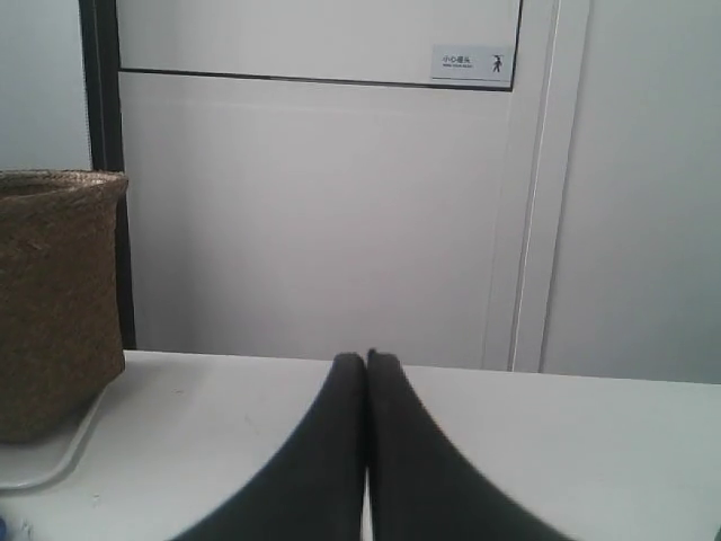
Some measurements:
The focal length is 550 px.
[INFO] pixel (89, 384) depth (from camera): 60.3 centimeters.
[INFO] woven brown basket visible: Yes.
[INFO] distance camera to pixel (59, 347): 55.3 centimeters.
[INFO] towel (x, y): Not in the image.
